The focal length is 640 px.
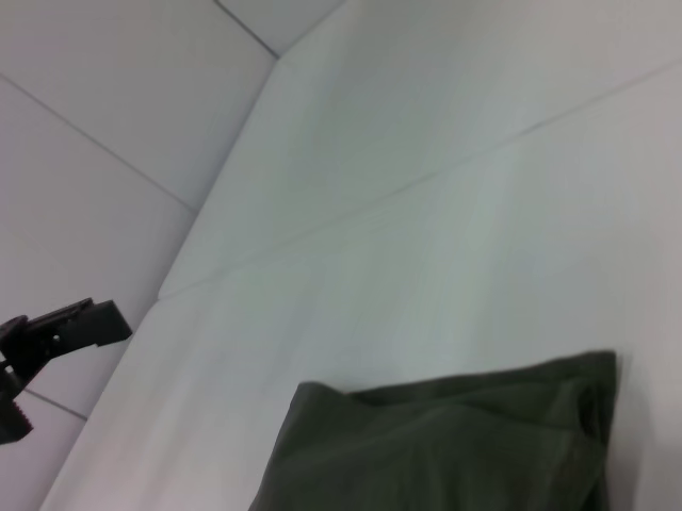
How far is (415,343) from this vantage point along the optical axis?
461 millimetres

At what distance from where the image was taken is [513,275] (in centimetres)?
42.5

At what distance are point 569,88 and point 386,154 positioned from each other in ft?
0.742

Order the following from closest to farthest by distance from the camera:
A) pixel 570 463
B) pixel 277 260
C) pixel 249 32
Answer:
1. pixel 570 463
2. pixel 277 260
3. pixel 249 32

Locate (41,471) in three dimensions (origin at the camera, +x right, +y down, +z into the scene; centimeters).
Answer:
(-42.5, 29.5, 90.5)

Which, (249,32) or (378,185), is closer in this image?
(378,185)

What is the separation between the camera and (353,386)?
1.594 ft

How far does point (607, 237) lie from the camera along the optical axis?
382 mm

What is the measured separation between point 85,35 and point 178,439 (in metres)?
0.743

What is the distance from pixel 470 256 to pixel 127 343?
2.324ft

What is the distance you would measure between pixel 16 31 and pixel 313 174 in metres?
0.566

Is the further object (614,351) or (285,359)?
(285,359)

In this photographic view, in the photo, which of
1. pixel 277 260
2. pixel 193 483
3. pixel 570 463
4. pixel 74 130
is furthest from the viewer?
pixel 74 130

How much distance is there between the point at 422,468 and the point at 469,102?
390 mm

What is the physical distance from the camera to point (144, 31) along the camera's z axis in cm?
115.4

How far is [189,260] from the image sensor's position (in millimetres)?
1016

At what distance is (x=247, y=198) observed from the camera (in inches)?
38.18

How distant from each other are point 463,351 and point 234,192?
0.698 metres

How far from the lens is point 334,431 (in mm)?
419

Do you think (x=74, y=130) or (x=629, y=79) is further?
(x=74, y=130)

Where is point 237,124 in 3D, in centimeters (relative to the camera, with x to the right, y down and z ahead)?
(-21.1, -25.9, 124.1)

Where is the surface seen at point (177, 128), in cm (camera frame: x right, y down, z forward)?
(-30.3, -23.4, 116.2)

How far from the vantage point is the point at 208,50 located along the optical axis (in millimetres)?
1231
